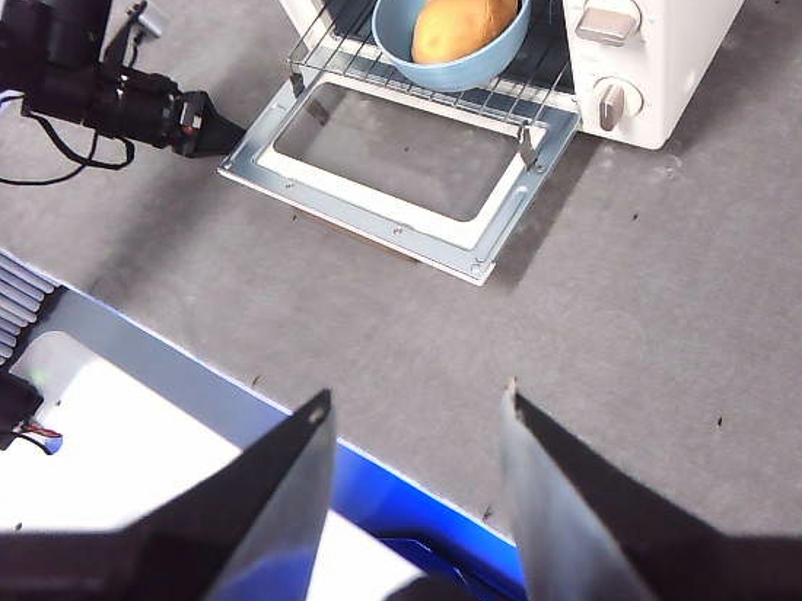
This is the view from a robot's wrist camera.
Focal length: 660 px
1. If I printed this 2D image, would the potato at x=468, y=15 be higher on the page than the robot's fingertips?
Yes.
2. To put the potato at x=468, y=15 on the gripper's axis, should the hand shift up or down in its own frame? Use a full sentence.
In the tool frame, pointing straight at the potato at x=468, y=15 requires the gripper to move up.
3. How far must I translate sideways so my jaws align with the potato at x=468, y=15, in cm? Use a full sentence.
The left/right displacement of the potato at x=468, y=15 relative to the tool tip is 3.6 centimetres to the right.
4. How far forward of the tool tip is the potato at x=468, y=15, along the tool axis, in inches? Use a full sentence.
The remaining forward travel before the fingers are even with the potato at x=468, y=15 is 15.1 inches.
